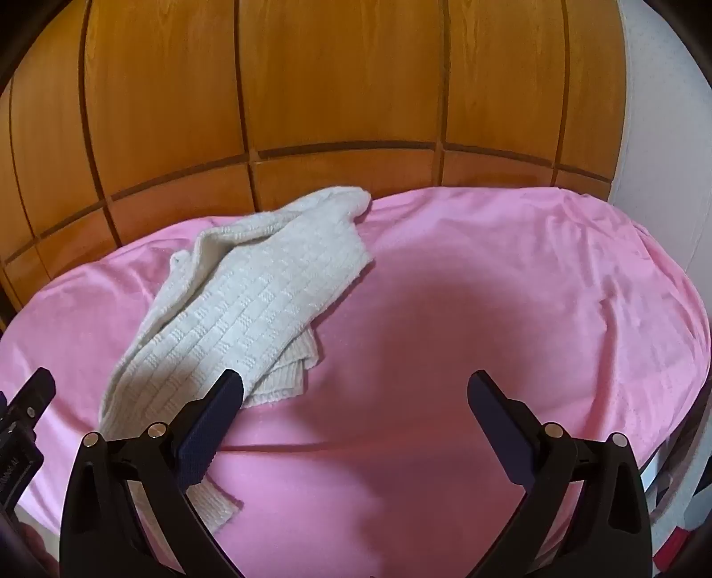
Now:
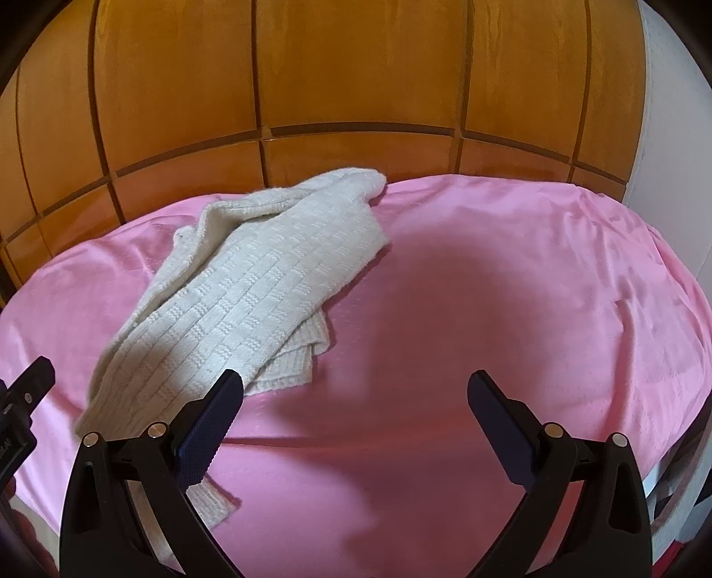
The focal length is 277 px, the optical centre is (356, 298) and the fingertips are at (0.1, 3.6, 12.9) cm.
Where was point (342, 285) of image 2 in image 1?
[329, 303]
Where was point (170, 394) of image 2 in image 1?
[175, 408]
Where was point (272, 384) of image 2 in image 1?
[268, 397]
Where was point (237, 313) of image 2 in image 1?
[233, 333]
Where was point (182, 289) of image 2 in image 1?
[181, 313]
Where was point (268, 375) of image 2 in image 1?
[264, 389]
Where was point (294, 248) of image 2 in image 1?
[283, 270]
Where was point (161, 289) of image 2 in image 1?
[162, 313]
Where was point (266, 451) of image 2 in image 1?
[267, 456]
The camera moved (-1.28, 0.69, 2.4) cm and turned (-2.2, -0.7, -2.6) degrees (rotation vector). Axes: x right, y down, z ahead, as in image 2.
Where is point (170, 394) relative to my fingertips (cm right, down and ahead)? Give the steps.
Same point in image 1: (175, 408)
Lens distortion: too large to triangulate
Depth ≈ 19.7 cm
Right of the camera ≈ -16.8 cm
Down from the camera ≈ 8.7 cm
From the fingertips = (right, down, depth) - fingertips = (-16.8, 8.7, 19.7) - (0.1, 3.6, 12.9) = (-16.9, 5.1, 6.8) cm
If I closed now, would that point be between the fingertips? no
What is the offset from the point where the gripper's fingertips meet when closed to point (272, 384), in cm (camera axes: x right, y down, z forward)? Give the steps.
Same point in image 1: (268, 397)
Lens distortion: small
Without the rotation = (268, 397) rotated by (2.2, 0.7, 2.6) degrees = (269, 381)
Shift in x = 269 - 272 = -3 px, too small to triangulate
Depth ≈ 23.4 cm
Right of the camera ≈ -7.6 cm
Down from the camera ≈ 7.8 cm
From the fingertips = (right, down, depth) - fingertips = (-7.6, 7.8, 23.4) - (0.1, 3.6, 12.9) = (-7.7, 4.2, 10.5) cm
If I closed now, would that point be between the fingertips? no
